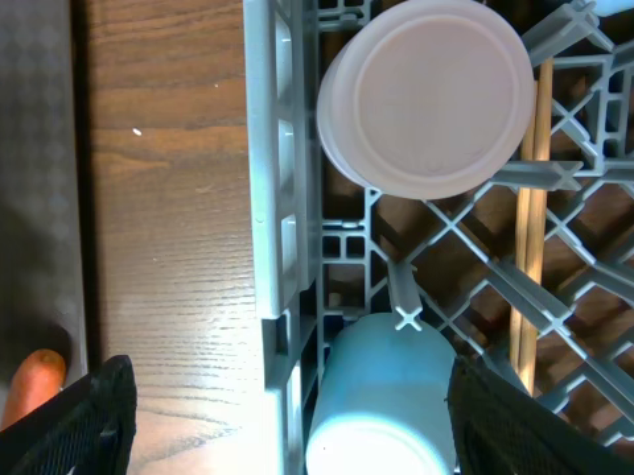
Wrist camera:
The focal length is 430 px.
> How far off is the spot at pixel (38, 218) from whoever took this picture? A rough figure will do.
~0.28 metres.
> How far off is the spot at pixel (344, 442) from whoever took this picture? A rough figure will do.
~0.17 metres.
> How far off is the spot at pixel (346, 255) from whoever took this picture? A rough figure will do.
~0.24 metres.
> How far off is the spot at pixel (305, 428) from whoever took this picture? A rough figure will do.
~0.21 metres.
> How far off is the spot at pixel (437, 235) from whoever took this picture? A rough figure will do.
~0.23 metres.
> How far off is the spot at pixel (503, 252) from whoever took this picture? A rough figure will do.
~0.25 metres.
